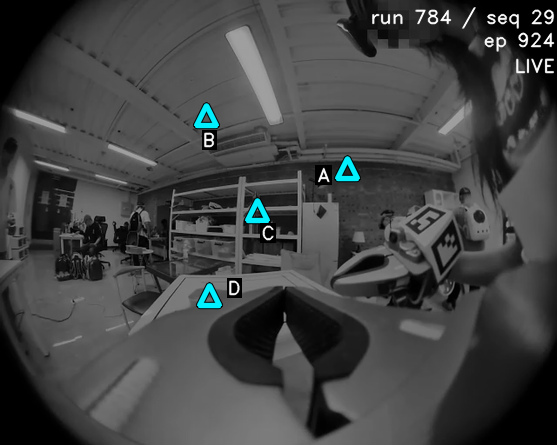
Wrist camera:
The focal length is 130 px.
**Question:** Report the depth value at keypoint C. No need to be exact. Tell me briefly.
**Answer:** The depth of keypoint C is 217 cm.

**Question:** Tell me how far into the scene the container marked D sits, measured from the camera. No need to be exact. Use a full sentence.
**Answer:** From where the picture was taken, the container marked D is about 51 cm away.

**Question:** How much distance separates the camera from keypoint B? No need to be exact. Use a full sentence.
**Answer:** From the viewpoint of this photo, keypoint B is 164 cm away.

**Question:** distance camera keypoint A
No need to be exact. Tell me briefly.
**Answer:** The scene depth at keypoint A is 242 cm.

